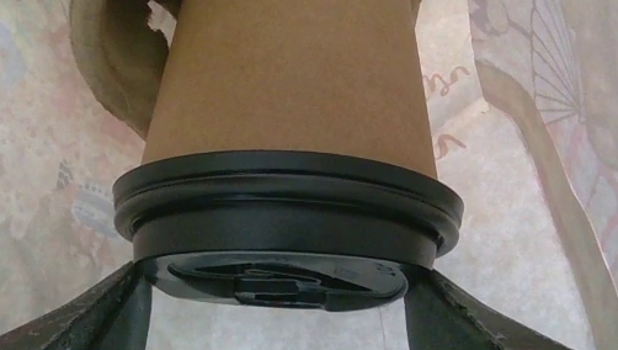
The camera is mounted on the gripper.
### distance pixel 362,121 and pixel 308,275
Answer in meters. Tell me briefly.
Looks like 0.041 meters.

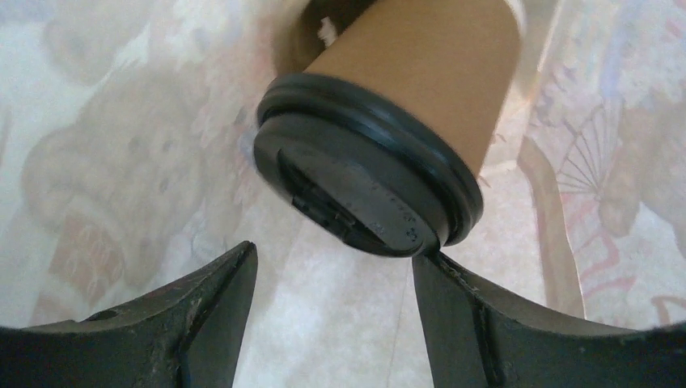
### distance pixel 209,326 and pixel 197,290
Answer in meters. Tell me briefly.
Looks like 0.012 meters.

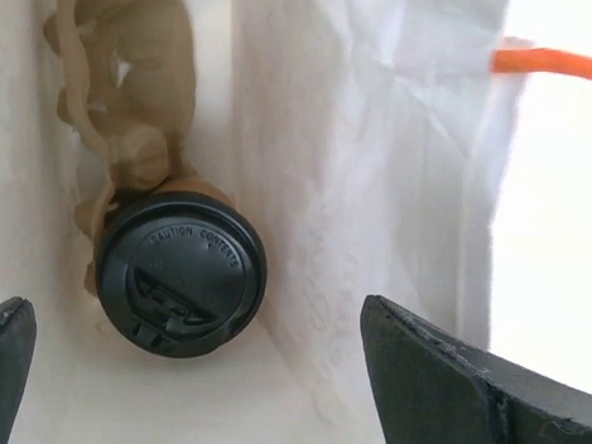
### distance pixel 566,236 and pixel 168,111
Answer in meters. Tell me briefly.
Looks like 0.348 meters.

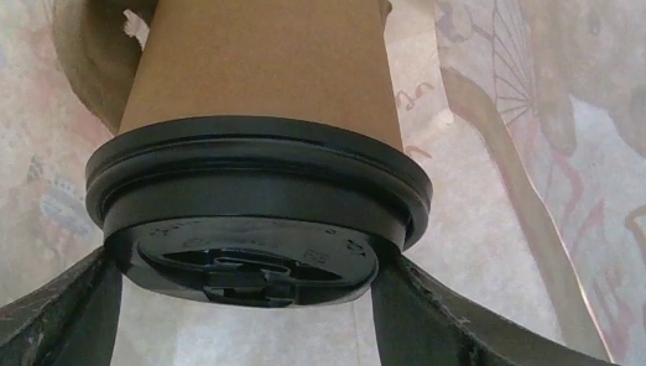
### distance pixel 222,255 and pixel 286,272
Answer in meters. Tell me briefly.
Looks like 0.018 meters.

